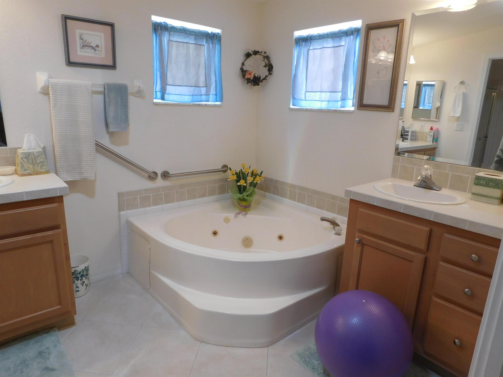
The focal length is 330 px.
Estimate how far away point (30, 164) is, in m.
2.035
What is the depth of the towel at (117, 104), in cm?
239.5
